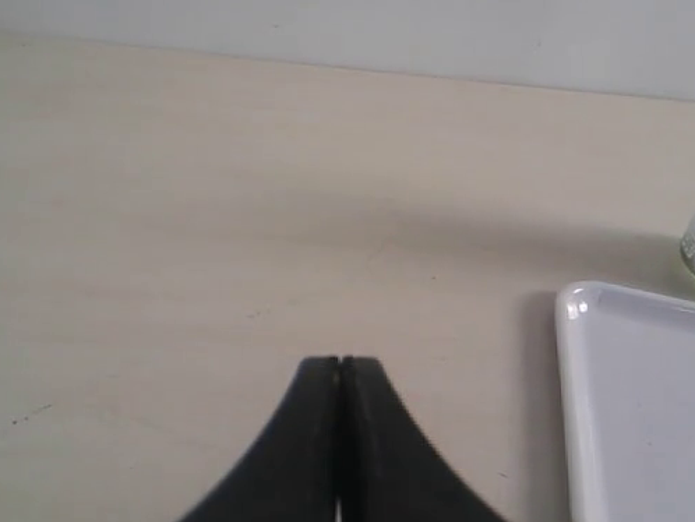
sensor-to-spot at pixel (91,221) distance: 42 centimeters
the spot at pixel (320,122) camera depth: 56 centimeters
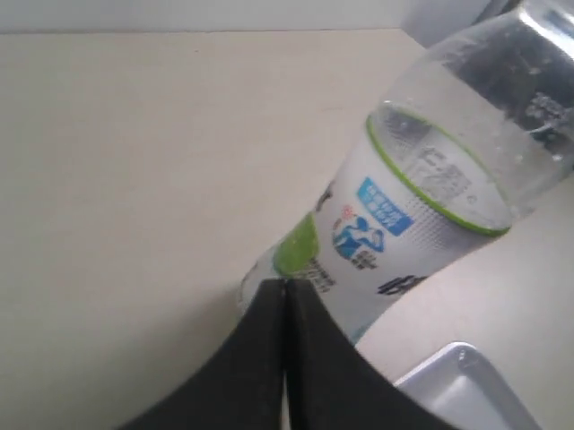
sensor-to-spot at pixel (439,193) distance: 15 centimeters
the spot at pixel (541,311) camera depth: 41 centimeters
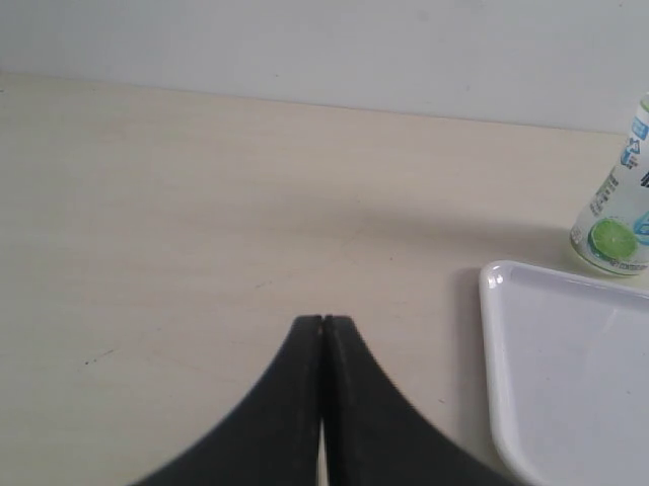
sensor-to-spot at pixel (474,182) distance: 53 centimeters
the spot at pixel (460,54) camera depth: 61 centimeters
